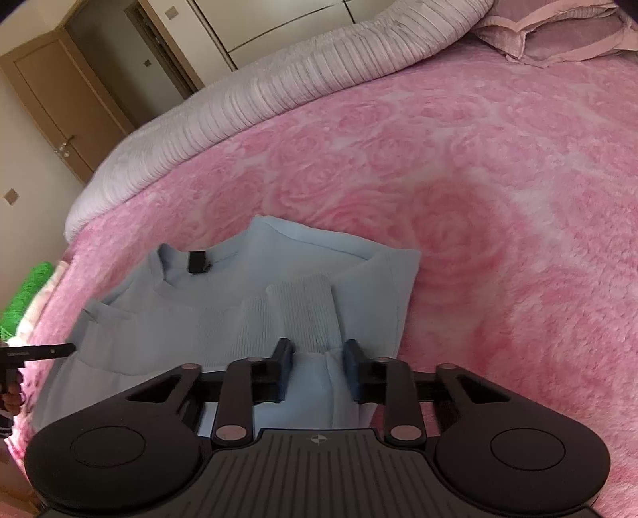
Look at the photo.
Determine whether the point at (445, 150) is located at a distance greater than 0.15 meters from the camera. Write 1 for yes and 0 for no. 1
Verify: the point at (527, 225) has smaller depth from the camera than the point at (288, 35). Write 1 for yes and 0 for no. 1
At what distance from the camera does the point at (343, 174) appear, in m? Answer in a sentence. The depth of the point at (343, 174) is 0.322 meters.
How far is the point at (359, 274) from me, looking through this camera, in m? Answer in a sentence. The point at (359, 274) appears at a camera distance of 0.176 meters.
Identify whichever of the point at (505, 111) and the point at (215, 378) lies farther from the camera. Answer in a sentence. In terms of distance to the camera, between the point at (505, 111) and the point at (215, 378) the larger belongs to the point at (505, 111).
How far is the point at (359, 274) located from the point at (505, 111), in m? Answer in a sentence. A string stretched from the point at (359, 274) to the point at (505, 111) would measure 0.305 meters.
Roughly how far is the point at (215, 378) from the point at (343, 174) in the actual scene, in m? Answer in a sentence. Between the point at (215, 378) and the point at (343, 174), the distance is 0.284 meters.
